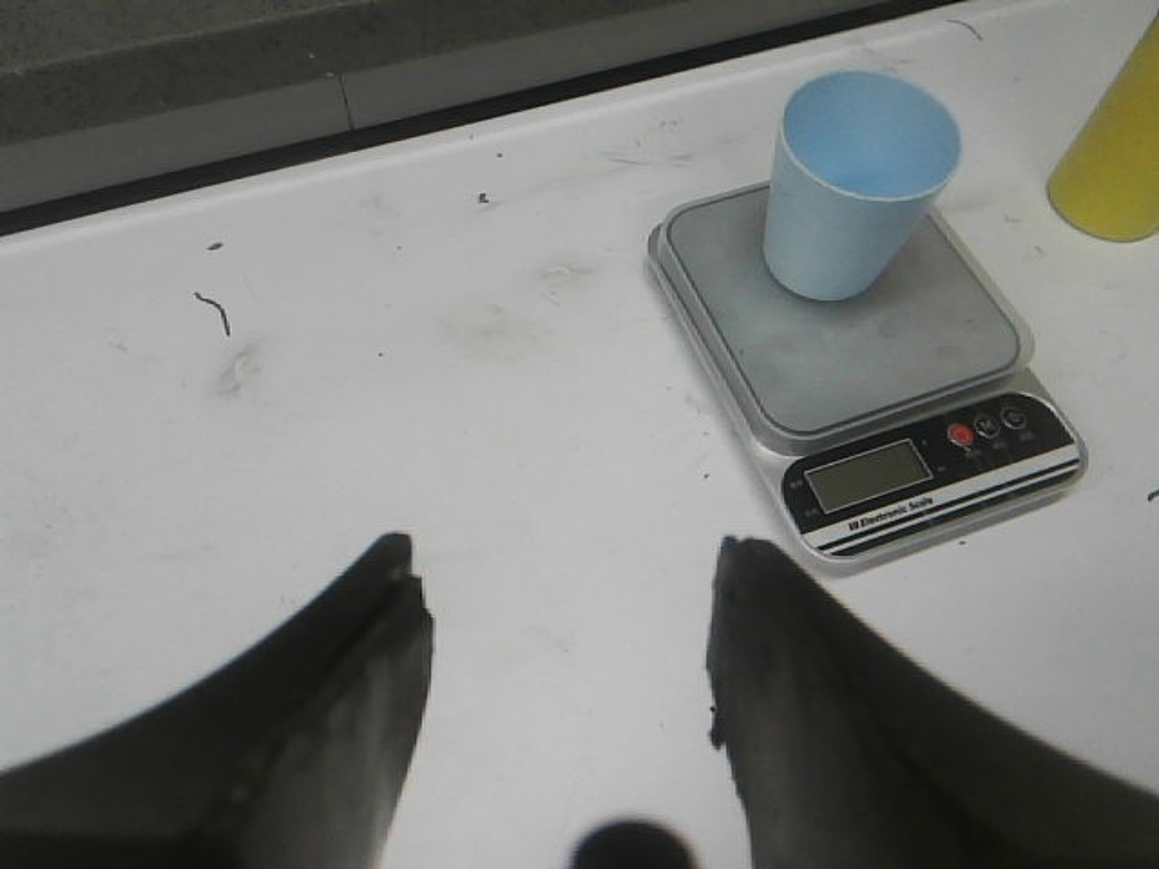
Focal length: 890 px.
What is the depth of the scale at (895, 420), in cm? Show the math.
Physical size ~ 14.7 cm
Opposite edges: (733, 422), (993, 286)
Size in the image = sqrt((993 - 733)**2 + (422 - 286)**2) = 293 px
Depth = focal length * physical size / size in the image = 890 * 14.7 / 293 = 44.7 cm
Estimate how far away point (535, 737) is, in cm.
35.6
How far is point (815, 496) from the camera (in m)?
0.391
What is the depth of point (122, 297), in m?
0.462
